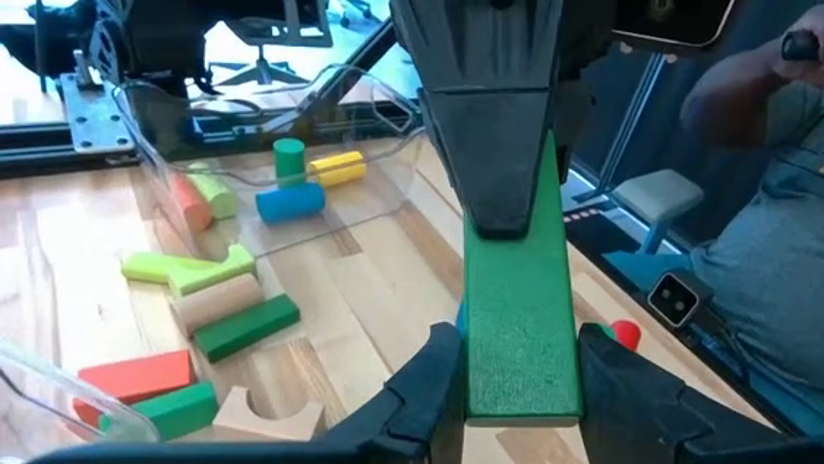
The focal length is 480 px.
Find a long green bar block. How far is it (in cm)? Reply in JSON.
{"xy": [524, 394], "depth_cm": 9.3}
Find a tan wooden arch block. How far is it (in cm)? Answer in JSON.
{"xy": [239, 425], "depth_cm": 29.0}
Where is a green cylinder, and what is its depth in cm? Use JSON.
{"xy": [287, 147], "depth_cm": 48.1}
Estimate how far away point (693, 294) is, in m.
0.449
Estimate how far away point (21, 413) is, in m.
0.296
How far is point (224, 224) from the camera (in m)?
0.462
